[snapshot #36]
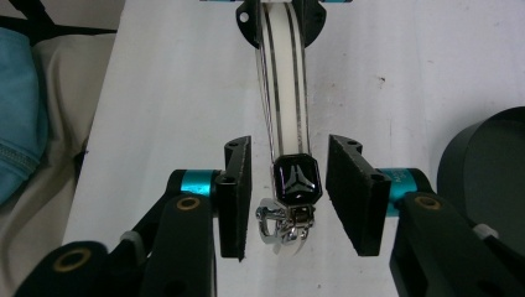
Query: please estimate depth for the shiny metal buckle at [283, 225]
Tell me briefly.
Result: Estimated at 10.1 cm.
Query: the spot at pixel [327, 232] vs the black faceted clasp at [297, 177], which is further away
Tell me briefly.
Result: The spot at pixel [327, 232].
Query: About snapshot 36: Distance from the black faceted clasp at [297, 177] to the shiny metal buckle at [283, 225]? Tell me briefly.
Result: Best guess: 2.1 cm.
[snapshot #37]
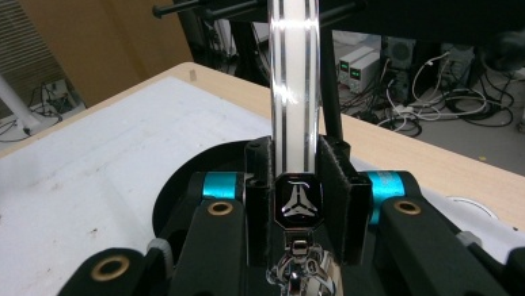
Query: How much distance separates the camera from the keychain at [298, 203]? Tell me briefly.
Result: About 8.6 cm.
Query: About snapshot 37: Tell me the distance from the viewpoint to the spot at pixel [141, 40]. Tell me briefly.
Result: Maybe 182.8 cm.
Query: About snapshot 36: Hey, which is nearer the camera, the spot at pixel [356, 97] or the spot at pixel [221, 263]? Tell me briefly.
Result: The spot at pixel [221, 263], I think.
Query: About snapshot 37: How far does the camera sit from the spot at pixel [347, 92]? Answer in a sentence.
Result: It's about 172.1 cm away.
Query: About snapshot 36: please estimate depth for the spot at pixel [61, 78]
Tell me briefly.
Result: 37.3 cm, roughly.
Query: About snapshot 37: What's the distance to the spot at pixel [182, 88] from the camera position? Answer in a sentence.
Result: That's 55.2 cm.
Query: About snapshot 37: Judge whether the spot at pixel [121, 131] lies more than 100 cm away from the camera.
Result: No
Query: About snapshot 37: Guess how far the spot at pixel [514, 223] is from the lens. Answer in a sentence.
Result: It's about 24.4 cm away.
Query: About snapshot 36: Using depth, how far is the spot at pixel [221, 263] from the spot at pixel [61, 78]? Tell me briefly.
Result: Close to 35.3 cm.
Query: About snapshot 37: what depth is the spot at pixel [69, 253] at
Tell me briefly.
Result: About 29.3 cm.
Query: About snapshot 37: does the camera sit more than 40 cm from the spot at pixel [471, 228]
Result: No
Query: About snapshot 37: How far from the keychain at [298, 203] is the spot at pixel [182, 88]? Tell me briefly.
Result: Just about 50.8 cm.
